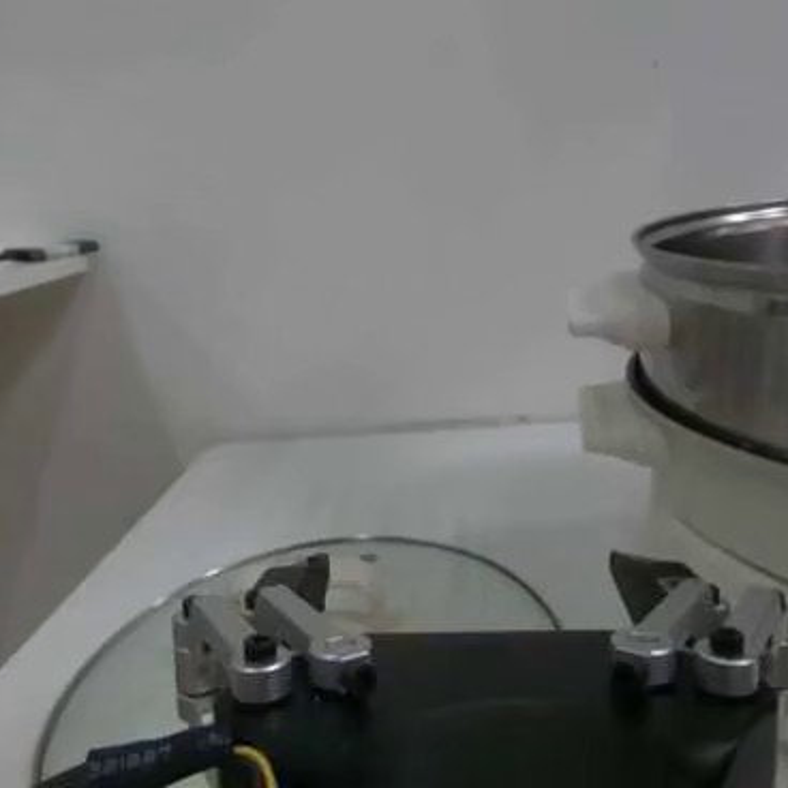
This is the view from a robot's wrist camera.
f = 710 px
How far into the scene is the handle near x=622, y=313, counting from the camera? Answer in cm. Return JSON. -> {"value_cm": 31.5}
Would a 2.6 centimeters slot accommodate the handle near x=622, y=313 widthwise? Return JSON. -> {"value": false}
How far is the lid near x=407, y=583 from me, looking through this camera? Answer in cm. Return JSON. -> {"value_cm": 46.0}
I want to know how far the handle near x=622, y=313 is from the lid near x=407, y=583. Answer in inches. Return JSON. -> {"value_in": 9.4}
